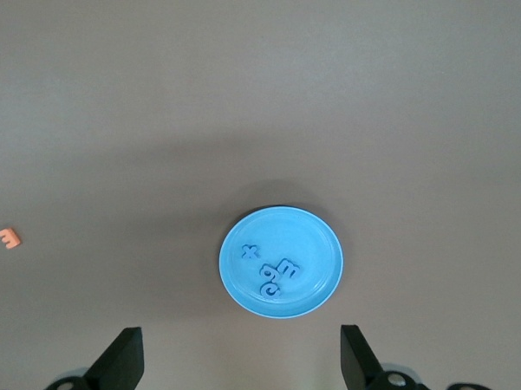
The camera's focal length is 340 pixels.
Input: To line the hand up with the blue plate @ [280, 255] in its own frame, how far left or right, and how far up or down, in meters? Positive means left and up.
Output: -0.042, -0.060
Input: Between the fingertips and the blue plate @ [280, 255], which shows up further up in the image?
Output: the blue plate @ [280, 255]
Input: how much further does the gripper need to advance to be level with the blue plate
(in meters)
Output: 0.384
